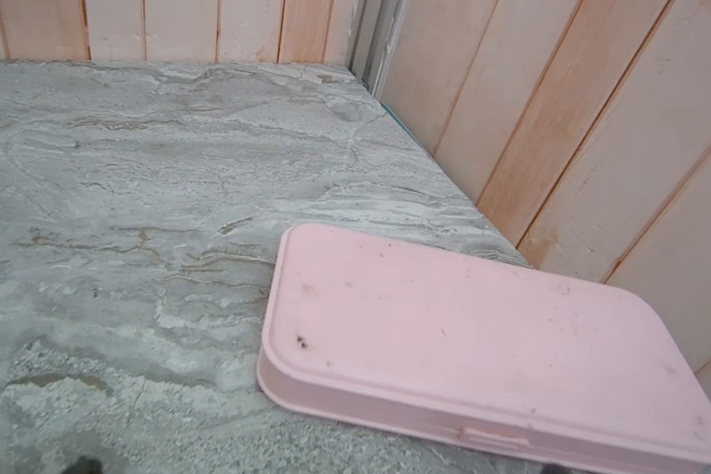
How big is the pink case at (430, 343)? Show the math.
Actual size ≈ 20.7 cm
Opposite edges: (267, 308), (710, 403)
Apparent size = √((710 − 267)² + (403 − 308)²) = 453 px
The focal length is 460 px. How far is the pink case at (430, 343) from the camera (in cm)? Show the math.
Depth = focal length × actual size ÷ apparent size = 460 × 20.7 ÷ 453 = 21.0 cm
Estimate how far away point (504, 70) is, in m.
0.386
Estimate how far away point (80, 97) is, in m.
0.362
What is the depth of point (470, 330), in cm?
21.5
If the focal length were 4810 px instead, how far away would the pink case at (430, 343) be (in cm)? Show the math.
Depth = focal length × actual size ÷ apparent size = 4810 × 20.7 ÷ 453 = 219.8 cm
